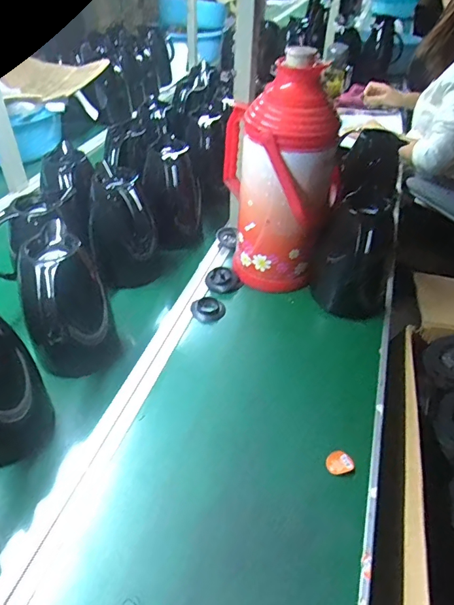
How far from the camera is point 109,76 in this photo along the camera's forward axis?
4.495ft

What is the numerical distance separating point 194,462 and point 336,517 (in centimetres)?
18.9

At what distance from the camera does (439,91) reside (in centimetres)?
111.4

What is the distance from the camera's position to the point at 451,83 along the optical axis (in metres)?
1.079

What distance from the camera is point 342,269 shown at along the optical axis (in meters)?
0.781

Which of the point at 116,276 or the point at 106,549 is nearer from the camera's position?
the point at 106,549

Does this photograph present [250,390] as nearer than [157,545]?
No

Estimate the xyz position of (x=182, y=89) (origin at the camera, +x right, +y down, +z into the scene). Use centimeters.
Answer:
(-11.4, -54.3, 114.4)

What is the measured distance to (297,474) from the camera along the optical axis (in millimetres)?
593

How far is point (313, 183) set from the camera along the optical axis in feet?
2.368

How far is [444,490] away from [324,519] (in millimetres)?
217

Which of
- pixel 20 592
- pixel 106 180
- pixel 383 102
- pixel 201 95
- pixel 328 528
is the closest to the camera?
pixel 20 592

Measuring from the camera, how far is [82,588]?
46.8 centimetres

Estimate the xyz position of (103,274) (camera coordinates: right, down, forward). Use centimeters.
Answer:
(-22.2, -5.0, 80.6)

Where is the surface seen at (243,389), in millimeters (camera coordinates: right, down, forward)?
(26, 136, 699)

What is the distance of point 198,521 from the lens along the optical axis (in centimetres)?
53.7

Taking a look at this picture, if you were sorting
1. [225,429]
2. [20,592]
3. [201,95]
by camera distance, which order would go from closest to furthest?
1. [20,592]
2. [225,429]
3. [201,95]

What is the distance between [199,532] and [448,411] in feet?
1.408

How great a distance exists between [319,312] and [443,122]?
73.8 centimetres

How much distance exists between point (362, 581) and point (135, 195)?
2.011 feet

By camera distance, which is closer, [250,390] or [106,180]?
[250,390]

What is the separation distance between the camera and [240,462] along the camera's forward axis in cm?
60.4

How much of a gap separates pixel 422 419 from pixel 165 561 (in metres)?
0.437
